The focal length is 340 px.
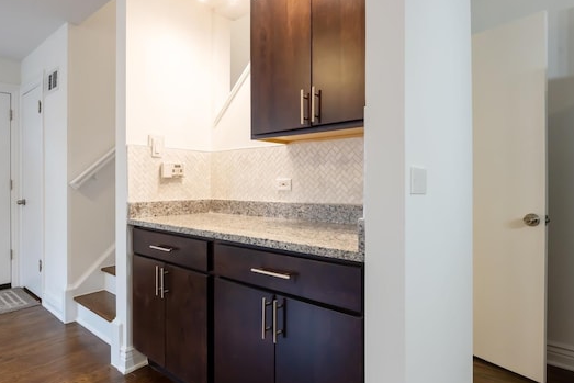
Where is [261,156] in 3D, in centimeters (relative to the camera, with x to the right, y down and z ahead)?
(-16, -23, 215)

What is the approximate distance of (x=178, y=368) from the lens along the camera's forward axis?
1736 mm

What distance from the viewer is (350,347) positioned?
111cm

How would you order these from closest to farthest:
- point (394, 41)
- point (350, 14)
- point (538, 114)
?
1. point (394, 41)
2. point (350, 14)
3. point (538, 114)

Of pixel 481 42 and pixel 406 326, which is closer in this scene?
pixel 406 326

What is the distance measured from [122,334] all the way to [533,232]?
8.06ft

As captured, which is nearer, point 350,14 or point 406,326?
point 406,326

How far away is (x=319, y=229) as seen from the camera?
1571 mm

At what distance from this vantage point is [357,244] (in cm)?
117

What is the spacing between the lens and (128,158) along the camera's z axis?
1.96 meters

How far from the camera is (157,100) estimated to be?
2.09m

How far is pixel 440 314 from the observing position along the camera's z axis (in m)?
1.31

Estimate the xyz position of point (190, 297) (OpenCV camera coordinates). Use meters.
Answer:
(-0.47, 0.51, 1.65)

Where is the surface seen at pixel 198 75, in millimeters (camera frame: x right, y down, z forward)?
(-625, -818, 2313)

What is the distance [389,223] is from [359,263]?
6.5 inches

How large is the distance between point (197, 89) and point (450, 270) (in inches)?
74.0

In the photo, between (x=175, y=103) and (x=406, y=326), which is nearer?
(x=406, y=326)

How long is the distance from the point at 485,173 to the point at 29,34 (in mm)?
3725

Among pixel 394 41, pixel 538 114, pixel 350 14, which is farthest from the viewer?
pixel 538 114

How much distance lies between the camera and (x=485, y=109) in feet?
6.88

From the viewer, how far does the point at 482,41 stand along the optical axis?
2.08 m

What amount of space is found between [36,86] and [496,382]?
422 cm

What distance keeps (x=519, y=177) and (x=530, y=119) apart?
13.0 inches
